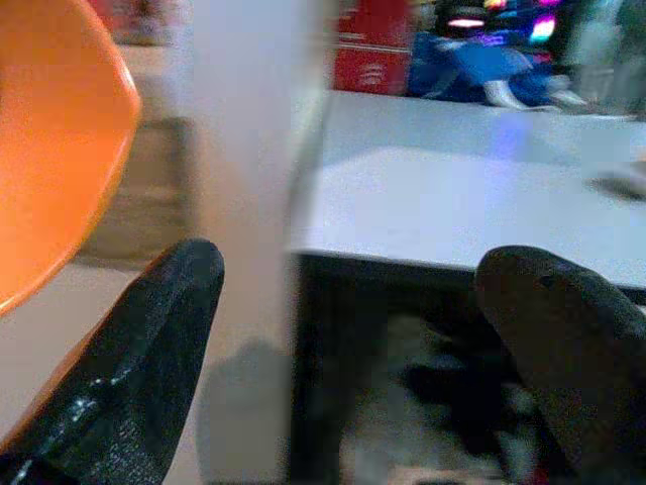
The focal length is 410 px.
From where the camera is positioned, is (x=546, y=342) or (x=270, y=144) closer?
(x=546, y=342)

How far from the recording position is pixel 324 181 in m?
0.400

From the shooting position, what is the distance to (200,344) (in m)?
0.083

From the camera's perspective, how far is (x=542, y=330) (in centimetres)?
8.1

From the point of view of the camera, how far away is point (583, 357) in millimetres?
71

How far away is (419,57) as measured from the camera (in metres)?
0.962

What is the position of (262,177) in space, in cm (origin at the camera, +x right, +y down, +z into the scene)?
(-5.6, -5.6, 36.6)

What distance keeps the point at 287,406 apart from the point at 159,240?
263 mm

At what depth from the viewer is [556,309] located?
0.076 metres

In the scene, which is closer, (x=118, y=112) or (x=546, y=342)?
(x=546, y=342)

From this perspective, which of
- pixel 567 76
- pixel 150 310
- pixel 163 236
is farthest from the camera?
pixel 567 76

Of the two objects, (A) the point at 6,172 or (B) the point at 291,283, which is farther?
(B) the point at 291,283

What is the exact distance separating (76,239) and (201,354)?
0.128 metres

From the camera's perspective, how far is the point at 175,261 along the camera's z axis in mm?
81

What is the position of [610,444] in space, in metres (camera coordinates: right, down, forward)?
(0.045, 0.032, 0.065)

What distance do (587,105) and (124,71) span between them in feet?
2.975

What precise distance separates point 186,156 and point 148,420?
1.061ft

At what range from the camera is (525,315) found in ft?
0.283

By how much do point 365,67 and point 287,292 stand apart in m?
0.630

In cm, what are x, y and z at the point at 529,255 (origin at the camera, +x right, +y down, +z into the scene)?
(4.4, 0.3, 8.7)

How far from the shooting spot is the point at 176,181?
36.7cm

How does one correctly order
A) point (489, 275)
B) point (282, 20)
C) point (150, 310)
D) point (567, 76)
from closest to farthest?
point (150, 310) → point (489, 275) → point (282, 20) → point (567, 76)

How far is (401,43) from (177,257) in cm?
89.9
